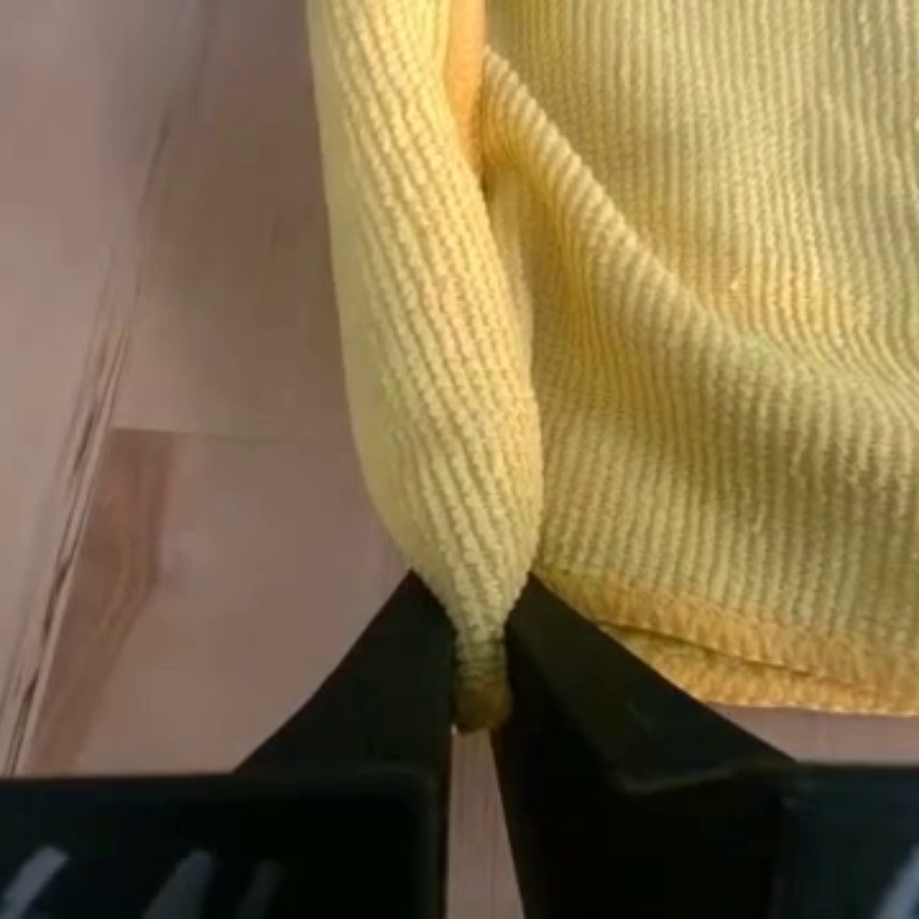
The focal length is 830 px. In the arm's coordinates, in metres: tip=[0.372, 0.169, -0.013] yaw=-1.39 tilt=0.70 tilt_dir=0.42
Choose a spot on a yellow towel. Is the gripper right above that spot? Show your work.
Yellow towel: at (769, 243)
Spot straight below the gripper: (465, 603)
Offset right in the picture ≈ 0.043 m
Offset up in the picture ≈ 0.046 m
Picture right, in the arm's axes = (cos(yaw), sin(yaw)) = (cos(-1.39), sin(-1.39)) = (0.180, -0.984)
Picture up, in the arm's axes = (-sin(yaw), cos(yaw)) = (0.984, 0.180)
Move = offset right × picture right + offset up × picture up = 0.043 × (0.180, -0.984) + 0.046 × (0.984, 0.180) = (0.053, -0.034) m
Target = tip + move = (0.372, 0.169) + (0.053, -0.034) = (0.425, 0.135) m
Length of the move = √(0.053² + (-0.034)²) = 0.063 m
Lined up (within 0.02 m)? 0.063 ≥ 0.02, so no
